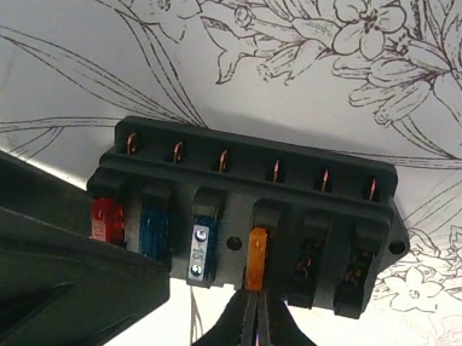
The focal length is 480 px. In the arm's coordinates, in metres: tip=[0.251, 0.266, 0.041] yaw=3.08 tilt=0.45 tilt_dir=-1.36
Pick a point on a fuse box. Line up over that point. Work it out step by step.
Fuse box: pixel (300, 223)
Spot straight below the gripper: (259, 252)
Offset right in the picture: about 0.016 m
Offset up in the picture: about 0.025 m
Picture right, in the arm's axes = (cos(yaw), sin(yaw)) = (cos(3.08), sin(3.08)) = (-0.998, 0.062)
Picture up, in the arm's axes = (-sin(yaw), cos(yaw)) = (-0.062, -0.998)
Move = offset right * picture right + offset up * picture up = 0.016 * (-0.998, 0.062) + 0.025 * (-0.062, -0.998) = (-0.018, -0.024) m
Target = tip + move = (0.251, 0.266) + (-0.018, -0.024) = (0.233, 0.242) m
Distance to move = sqrt((-0.018)^2 + (-0.024)^2) = 0.030 m
Lined up before moving (within 0.02 m)? 0.030 >= 0.02, so no
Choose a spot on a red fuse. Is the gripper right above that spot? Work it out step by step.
Red fuse: pixel (107, 211)
Spot straight below the gripper: (259, 252)
Offset right in the picture: about -0.040 m
Offset up in the picture: about 0.030 m
Picture right, in the arm's axes = (cos(yaw), sin(yaw)) = (cos(3.08), sin(3.08)) = (-0.998, 0.062)
Picture up, in the arm's axes = (-sin(yaw), cos(yaw)) = (-0.062, -0.998)
Move = offset right * picture right + offset up * picture up = -0.040 * (-0.998, 0.062) + 0.030 * (-0.062, -0.998) = (0.038, -0.032) m
Target = tip + move = (0.251, 0.266) + (0.038, -0.032) = (0.289, 0.234) m
Distance to move = sqrt(0.038^2 + (-0.032)^2) = 0.050 m
Lined up (within 0.02 m)? 0.050 >= 0.02, so no
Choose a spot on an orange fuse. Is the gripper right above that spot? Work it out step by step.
Orange fuse: pixel (257, 241)
Spot straight below the gripper: (259, 252)
Offset right in the picture: about 0.004 m
Offset up in the picture: about 0.022 m
Picture right, in the arm's axes = (cos(yaw), sin(yaw)) = (cos(3.08), sin(3.08)) = (-0.998, 0.062)
Picture up, in the arm's axes = (-sin(yaw), cos(yaw)) = (-0.062, -0.998)
Move = offset right * picture right + offset up * picture up = 0.004 * (-0.998, 0.062) + 0.022 * (-0.062, -0.998) = (-0.005, -0.022) m
Target = tip + move = (0.251, 0.266) + (-0.005, -0.022) = (0.246, 0.244) m
Distance to move = sqrt((-0.005)^2 + (-0.022)^2) = 0.023 m
Lined up (within 0.02 m)? 0.023 >= 0.02, so no
